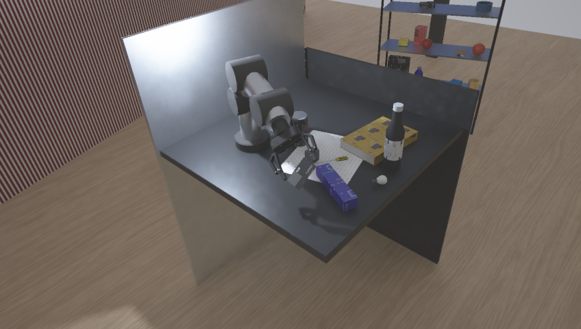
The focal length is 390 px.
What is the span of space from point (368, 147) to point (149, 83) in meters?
0.805

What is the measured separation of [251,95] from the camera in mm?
1282

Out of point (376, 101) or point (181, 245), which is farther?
point (181, 245)

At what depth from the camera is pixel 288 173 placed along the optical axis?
1.356 meters

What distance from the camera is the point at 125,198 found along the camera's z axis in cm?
259.6

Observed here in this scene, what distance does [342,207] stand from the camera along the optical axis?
46.76 inches

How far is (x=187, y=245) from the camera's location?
5.993 ft

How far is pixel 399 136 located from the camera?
49.54 inches

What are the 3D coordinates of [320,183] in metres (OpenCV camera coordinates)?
(0.100, 0.062, 1.301)

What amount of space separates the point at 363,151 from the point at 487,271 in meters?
1.094

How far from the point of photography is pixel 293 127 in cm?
119.5

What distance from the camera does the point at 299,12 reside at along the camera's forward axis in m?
1.810

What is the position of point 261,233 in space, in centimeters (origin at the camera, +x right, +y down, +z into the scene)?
(-16.4, 38.9, 222.8)

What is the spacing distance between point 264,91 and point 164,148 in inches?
20.43

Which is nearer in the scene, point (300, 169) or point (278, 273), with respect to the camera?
point (300, 169)

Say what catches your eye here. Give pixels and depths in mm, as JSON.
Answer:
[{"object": "card", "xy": [301, 173], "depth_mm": 1161}, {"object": "book", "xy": [373, 140], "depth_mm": 1426}, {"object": "bottle", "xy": [394, 140], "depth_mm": 1267}, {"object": "box", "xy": [336, 187], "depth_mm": 1218}]

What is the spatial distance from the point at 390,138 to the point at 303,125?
32.3 centimetres

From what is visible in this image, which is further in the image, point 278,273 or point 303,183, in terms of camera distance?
point 278,273
